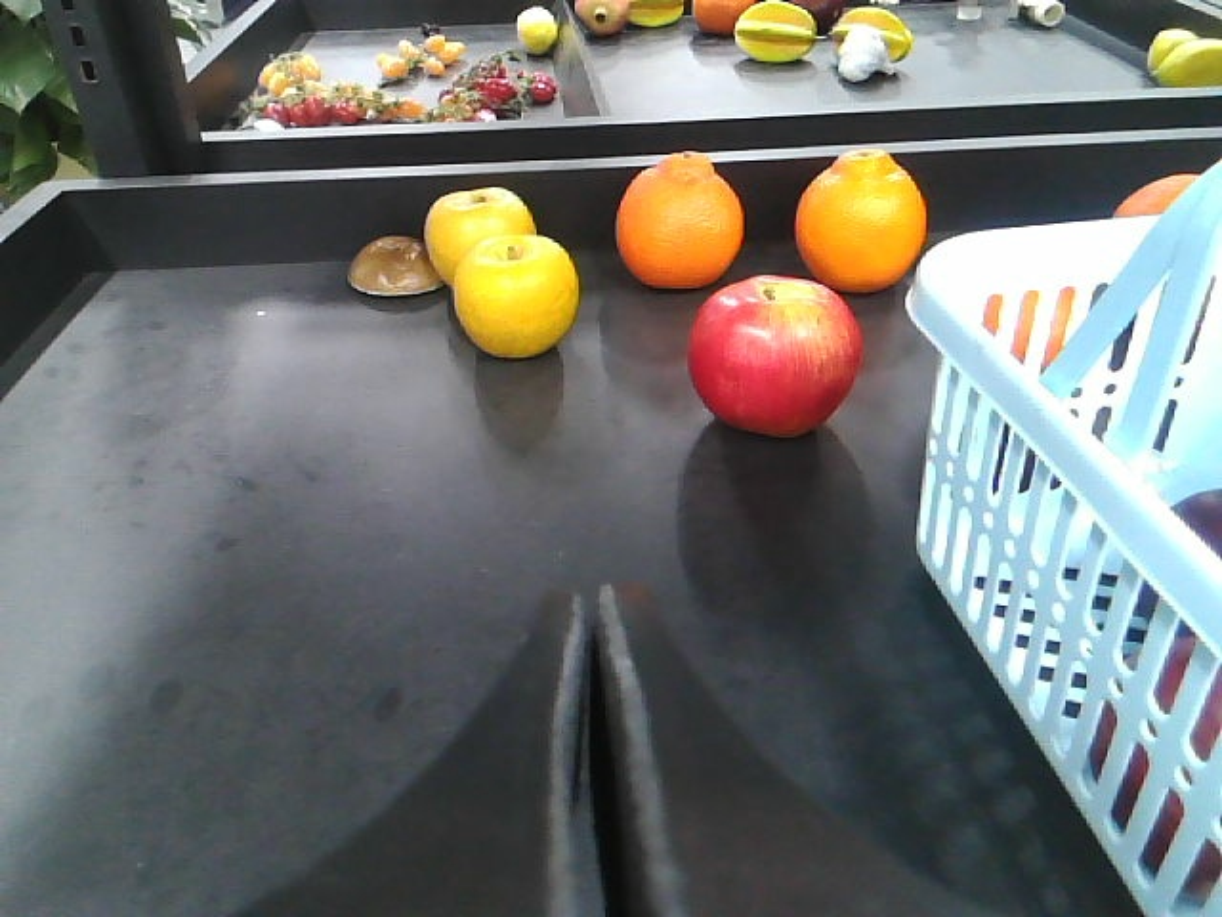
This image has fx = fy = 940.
If x were measured leftward from the right edge, which of the orange at [860, 224] and the image centre would have the higher x, the object or the centre? the centre
The orange at [860, 224] never gets reached by a sideways scan starting at the image centre if the scan goes which way, left or right? left
